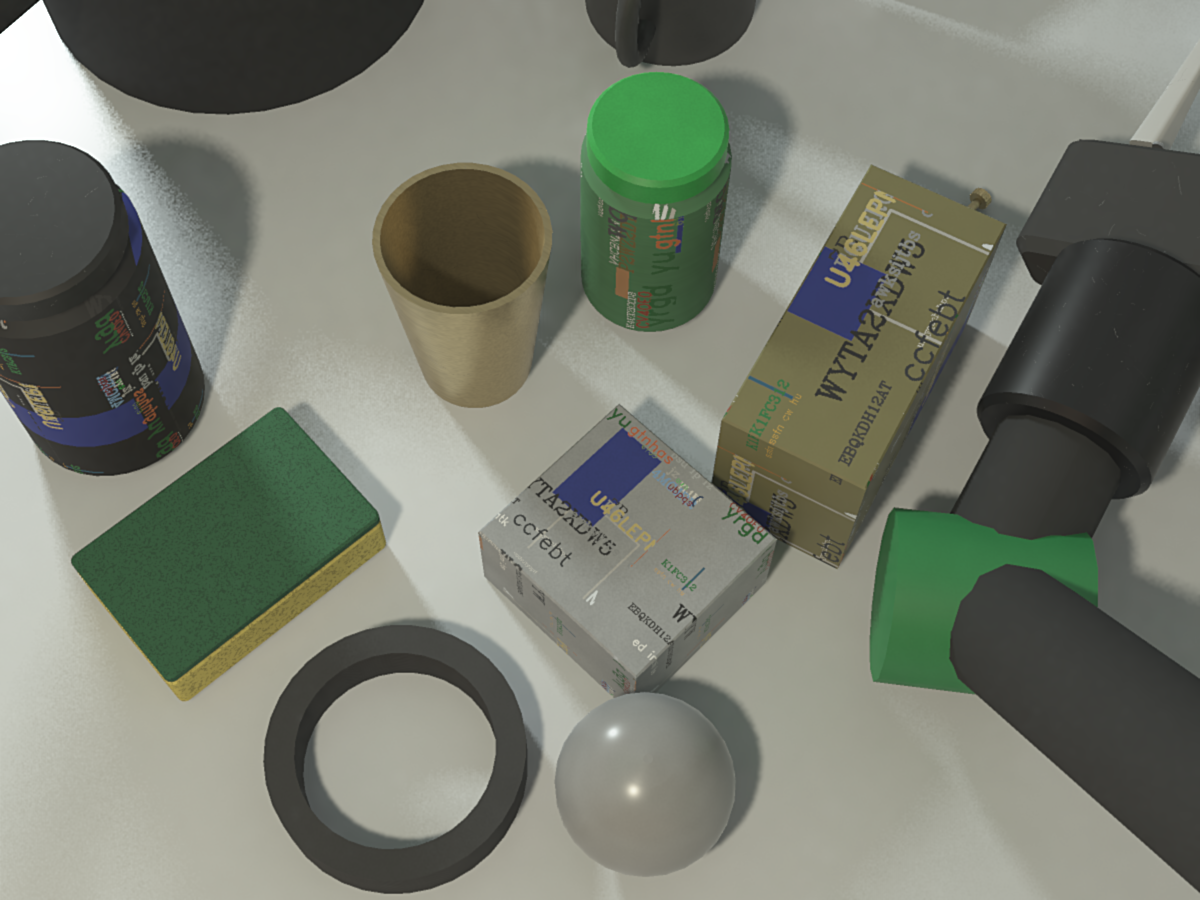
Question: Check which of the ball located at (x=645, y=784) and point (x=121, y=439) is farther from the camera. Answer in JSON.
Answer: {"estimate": "point (x=121, y=439)"}

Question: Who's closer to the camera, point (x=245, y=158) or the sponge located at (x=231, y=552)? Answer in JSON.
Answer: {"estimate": "sponge located at (x=231, y=552)"}

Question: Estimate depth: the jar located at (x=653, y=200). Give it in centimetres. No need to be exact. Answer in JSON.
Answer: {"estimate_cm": 65}

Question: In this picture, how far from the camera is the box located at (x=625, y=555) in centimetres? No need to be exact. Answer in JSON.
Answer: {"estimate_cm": 65}

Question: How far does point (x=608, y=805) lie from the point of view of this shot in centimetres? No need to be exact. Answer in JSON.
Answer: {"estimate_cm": 59}

